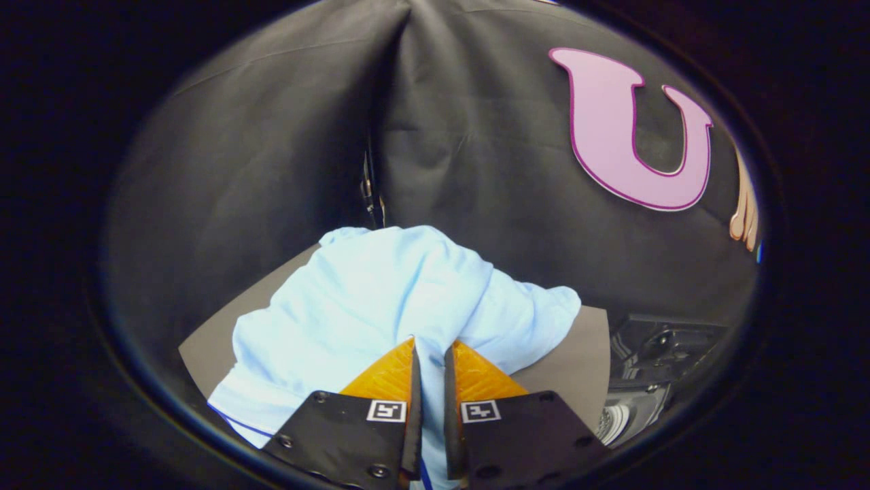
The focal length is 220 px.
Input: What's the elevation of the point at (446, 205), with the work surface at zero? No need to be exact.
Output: 0.00 meters
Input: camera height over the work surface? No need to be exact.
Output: 0.15 meters
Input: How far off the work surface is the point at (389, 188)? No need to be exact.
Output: 0.03 meters
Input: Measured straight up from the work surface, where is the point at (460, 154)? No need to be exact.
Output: 0.11 meters
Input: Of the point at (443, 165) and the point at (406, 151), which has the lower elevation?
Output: The point at (443, 165)
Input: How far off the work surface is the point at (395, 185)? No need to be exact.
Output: 0.04 meters
